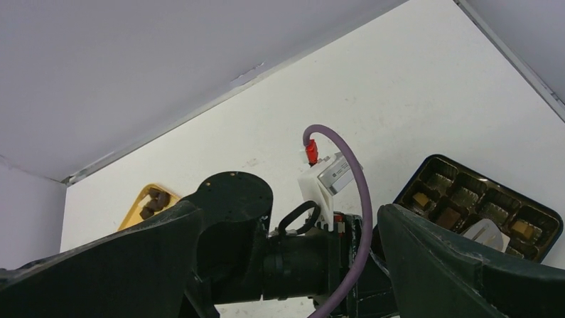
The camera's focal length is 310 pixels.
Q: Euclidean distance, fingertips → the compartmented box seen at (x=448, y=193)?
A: The separation between the fingertips and the compartmented box seen at (x=448, y=193) measures 38.4 centimetres.
